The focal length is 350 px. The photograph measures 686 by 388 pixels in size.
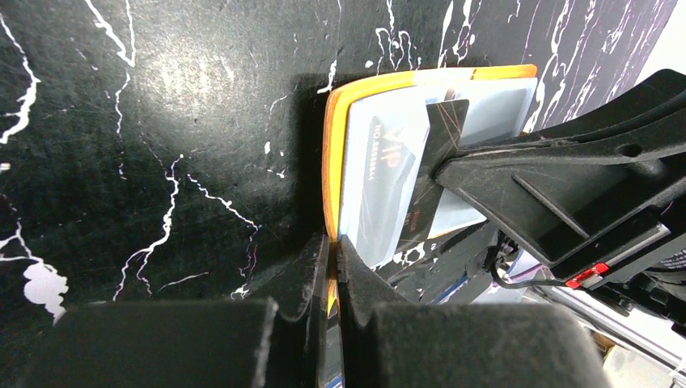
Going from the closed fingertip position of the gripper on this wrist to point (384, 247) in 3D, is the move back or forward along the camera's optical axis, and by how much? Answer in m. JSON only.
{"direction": "forward", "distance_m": 0.027}

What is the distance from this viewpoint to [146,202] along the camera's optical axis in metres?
0.097

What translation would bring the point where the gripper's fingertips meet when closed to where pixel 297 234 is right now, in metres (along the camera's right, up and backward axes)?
(-0.014, 0.002, 0.003)

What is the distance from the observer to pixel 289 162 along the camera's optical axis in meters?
0.126

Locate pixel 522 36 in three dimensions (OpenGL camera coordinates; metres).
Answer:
(0.110, 0.095, -0.205)

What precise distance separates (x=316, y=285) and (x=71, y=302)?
0.224 ft

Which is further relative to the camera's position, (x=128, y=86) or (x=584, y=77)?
(x=584, y=77)

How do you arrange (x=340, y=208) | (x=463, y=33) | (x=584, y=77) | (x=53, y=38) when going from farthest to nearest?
(x=584, y=77), (x=463, y=33), (x=340, y=208), (x=53, y=38)

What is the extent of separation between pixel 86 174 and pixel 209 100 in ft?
0.115

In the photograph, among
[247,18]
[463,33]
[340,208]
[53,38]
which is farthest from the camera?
[463,33]

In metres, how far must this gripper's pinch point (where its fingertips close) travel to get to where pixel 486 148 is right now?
0.088

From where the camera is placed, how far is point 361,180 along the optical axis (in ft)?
0.455

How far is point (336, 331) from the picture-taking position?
0.212m

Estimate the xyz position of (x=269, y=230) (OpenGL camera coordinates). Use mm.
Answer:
(-26, -13, -135)

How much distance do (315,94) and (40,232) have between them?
0.086 metres

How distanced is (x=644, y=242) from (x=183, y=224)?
195mm

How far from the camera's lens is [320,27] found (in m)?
0.109

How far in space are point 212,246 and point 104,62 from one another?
64 mm

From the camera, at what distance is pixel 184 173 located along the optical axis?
0.330ft

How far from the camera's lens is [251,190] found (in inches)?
4.72

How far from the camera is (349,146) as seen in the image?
12.5 cm

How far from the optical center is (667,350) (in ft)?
1.905

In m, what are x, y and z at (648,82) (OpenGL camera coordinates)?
(0.150, 0.055, -0.166)

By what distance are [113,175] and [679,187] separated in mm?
212

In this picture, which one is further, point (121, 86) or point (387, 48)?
point (387, 48)

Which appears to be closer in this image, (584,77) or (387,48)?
(387,48)

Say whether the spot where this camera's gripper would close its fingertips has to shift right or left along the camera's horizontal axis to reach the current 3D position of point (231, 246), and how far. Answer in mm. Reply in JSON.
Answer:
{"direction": "left", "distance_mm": 35}
